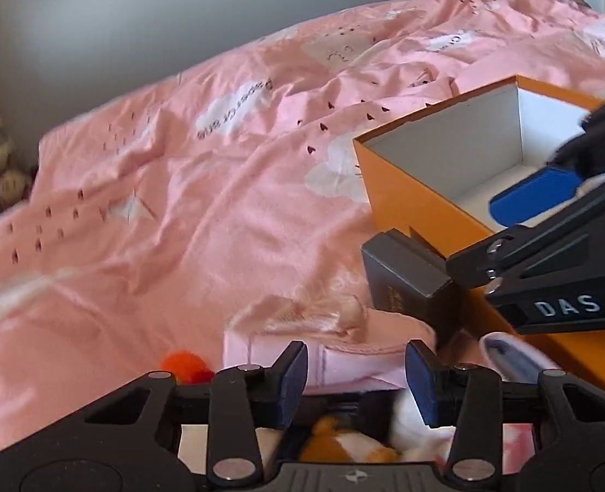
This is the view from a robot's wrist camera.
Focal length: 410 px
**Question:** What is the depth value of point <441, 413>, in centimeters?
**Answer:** 9.0 cm

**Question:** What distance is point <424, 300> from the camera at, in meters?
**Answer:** 0.240 m

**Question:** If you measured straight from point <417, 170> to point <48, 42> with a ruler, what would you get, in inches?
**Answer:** 75.7 in

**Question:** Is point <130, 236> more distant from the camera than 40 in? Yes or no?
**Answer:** no

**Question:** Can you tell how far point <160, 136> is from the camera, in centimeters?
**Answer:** 67.4 cm

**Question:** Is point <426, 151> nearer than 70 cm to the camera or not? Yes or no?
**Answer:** yes

